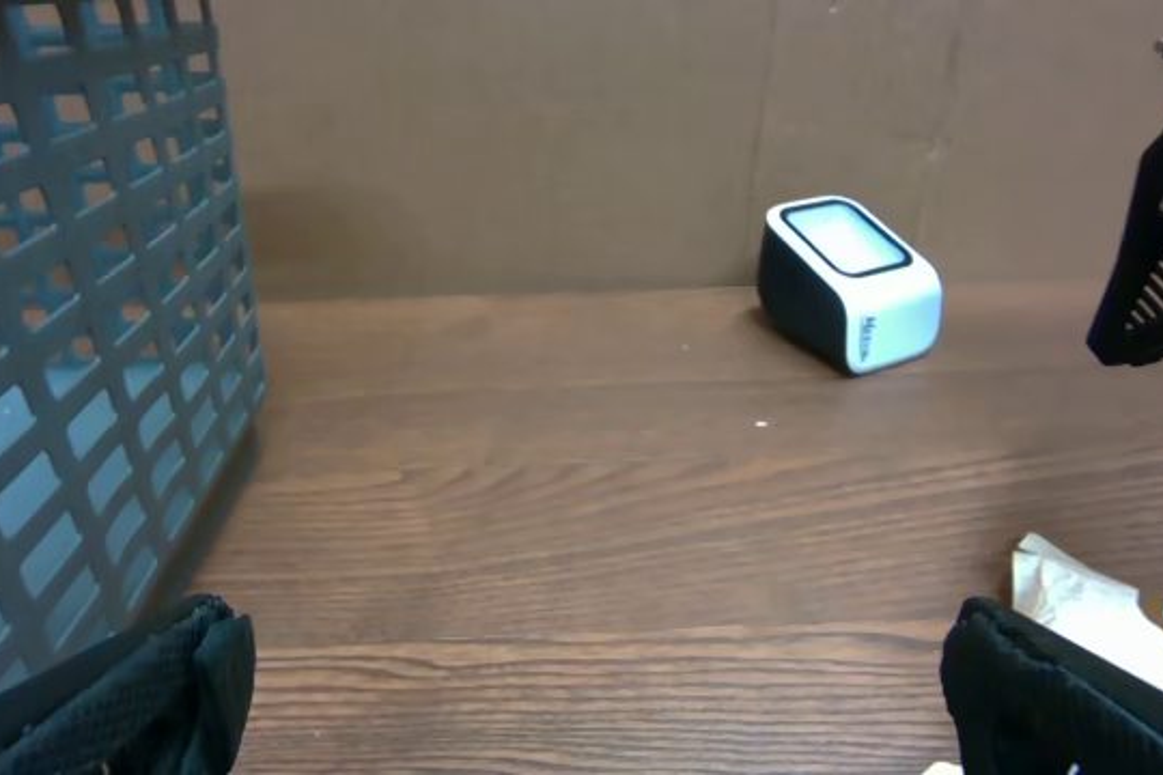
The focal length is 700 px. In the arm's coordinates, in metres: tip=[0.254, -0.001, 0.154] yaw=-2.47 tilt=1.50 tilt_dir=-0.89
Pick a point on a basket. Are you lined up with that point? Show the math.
Basket: at (76, 323)
Where the gripper would land if it went straight down: below the image
Gap right in the image ~ -0.156 m
Gap up in the image ~ 0.132 m
Image right, in the arm's axes = (cos(yaw), sin(yaw)) = (cos(-2.47), sin(-2.47)) = (-0.783, -0.622)
Image up, in the arm's axes = (-sin(yaw), cos(yaw)) = (0.622, -0.783)
Move = gap right * image right + gap up * image up = -0.156 * (-0.783, -0.622) + 0.132 * (0.622, -0.783) = (0.204, -0.006) m
Target = tip + move = (0.254, -0.001) + (0.204, -0.006) = (0.458, -0.007) m
Distance to move = sqrt(0.204**2 + (-0.006)**2) = 0.204 m
Lined up (within 0.02 m)? 0.204 >= 0.02, so no
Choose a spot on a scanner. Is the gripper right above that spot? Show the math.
Scanner: at (853, 280)
Where the gripper would land if it went straight down: below the image
Gap right in the image ~ 0.183 m
Gap up in the image ~ 0.372 m
Image right, in the arm's axes = (cos(yaw), sin(yaw)) = (cos(-2.47), sin(-2.47)) = (-0.783, -0.622)
Image up, in the arm's axes = (-sin(yaw), cos(yaw)) = (0.622, -0.783)
Move = gap right * image right + gap up * image up = 0.183 * (-0.783, -0.622) + 0.372 * (0.622, -0.783) = (0.088, -0.405) m
Target = tip + move = (0.254, -0.001) + (0.088, -0.405) = (0.342, -0.406) m
Distance to move = sqrt(0.088**2 + (-0.405)**2) = 0.414 m
Lined up (within 0.02 m)? 0.414 >= 0.02, so no
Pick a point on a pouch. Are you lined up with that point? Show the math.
Pouch: at (1144, 614)
Where the gripper would land if it went straight down: below the image
Gap right in the image ~ 0.215 m
Gap up in the image ~ 0.119 m
Image right, in the arm's axes = (cos(yaw), sin(yaw)) = (cos(-2.47), sin(-2.47)) = (-0.783, -0.622)
Image up, in the arm's axes = (-sin(yaw), cos(yaw)) = (0.622, -0.783)
Move = gap right * image right + gap up * image up = 0.215 * (-0.783, -0.622) + 0.119 * (0.622, -0.783) = (-0.094, -0.227) m
Target = tip + move = (0.254, -0.001) + (-0.094, -0.227) = (0.160, -0.228) m
Distance to move = sqrt((-0.094)**2 + (-0.227)**2) = 0.246 m
Lined up (within 0.02 m)? 0.246 >= 0.02, so no
